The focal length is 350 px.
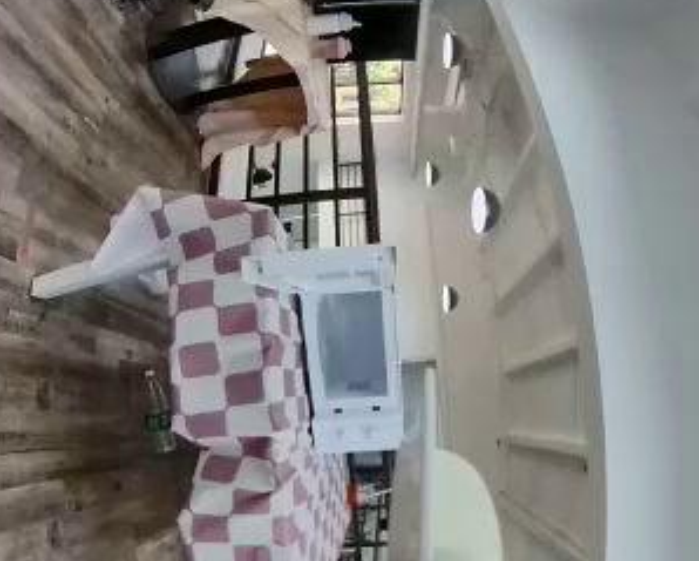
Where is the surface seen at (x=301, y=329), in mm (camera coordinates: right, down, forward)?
(-131, 129, 959)

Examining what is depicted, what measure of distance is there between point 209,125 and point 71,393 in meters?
1.743

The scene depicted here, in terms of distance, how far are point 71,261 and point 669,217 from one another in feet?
10.364

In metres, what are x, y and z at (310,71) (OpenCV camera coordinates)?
(-0.183, -0.956, 1.620)

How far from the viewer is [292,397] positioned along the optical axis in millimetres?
805

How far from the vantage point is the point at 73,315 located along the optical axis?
3.533ft

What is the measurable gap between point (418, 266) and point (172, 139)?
15.226ft

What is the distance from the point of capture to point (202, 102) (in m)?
2.068

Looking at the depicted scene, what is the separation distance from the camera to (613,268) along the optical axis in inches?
71.97

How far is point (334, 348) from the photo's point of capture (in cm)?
95.3

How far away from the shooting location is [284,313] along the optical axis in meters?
0.850

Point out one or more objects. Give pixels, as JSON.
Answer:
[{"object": "plate", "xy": [418, 503]}]

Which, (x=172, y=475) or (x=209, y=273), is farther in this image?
(x=172, y=475)

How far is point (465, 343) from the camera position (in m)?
5.629

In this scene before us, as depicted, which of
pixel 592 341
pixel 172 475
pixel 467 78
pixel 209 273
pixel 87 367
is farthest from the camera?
pixel 467 78

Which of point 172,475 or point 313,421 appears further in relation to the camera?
point 172,475

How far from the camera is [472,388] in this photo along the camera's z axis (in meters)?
5.421

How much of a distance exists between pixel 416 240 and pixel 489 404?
119.65 inches
